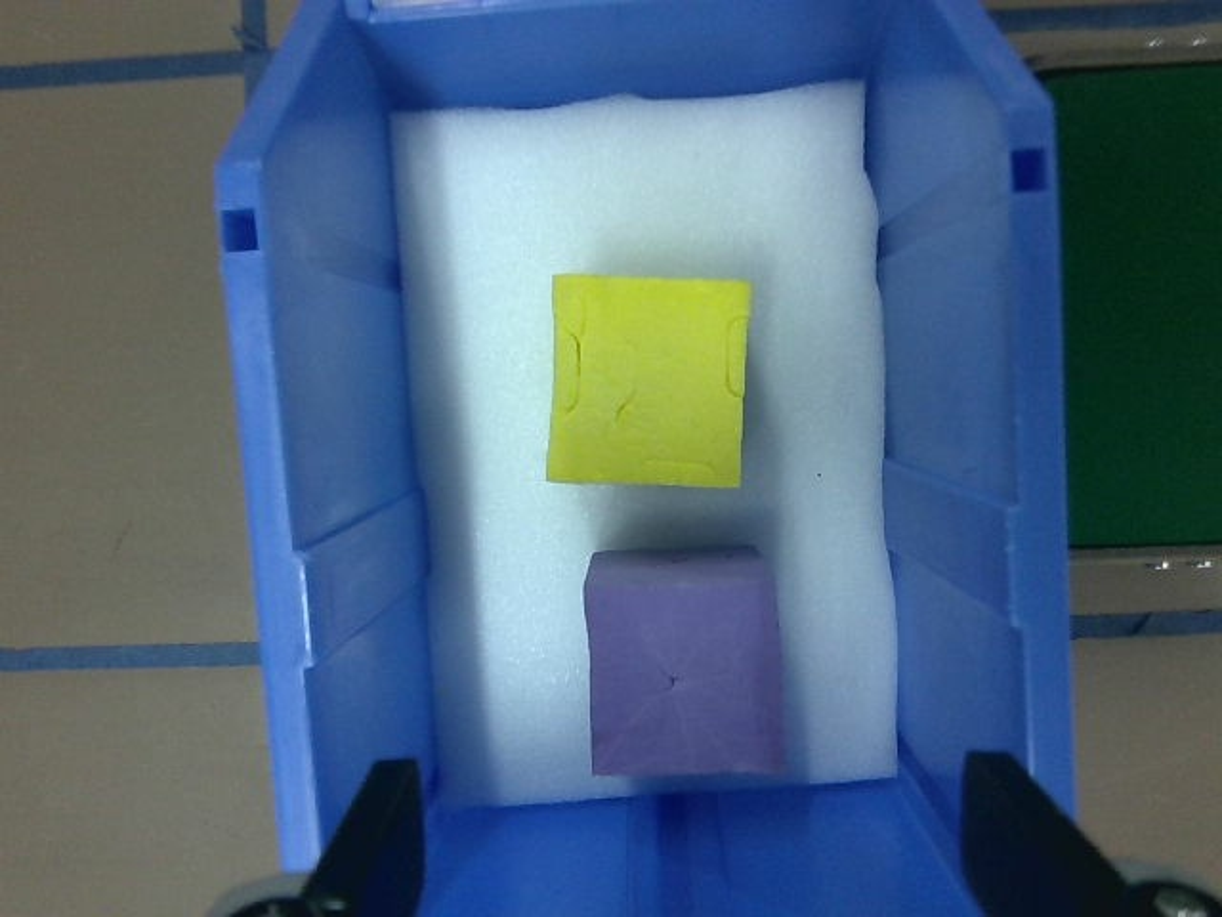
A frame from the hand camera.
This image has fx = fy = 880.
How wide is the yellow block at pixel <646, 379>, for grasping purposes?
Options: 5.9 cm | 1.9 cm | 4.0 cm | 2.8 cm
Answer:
5.9 cm
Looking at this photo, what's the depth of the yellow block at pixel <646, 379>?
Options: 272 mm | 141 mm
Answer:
272 mm
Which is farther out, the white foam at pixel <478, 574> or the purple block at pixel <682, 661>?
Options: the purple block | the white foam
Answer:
the white foam
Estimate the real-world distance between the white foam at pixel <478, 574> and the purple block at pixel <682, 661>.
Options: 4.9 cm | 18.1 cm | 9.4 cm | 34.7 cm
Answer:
9.4 cm
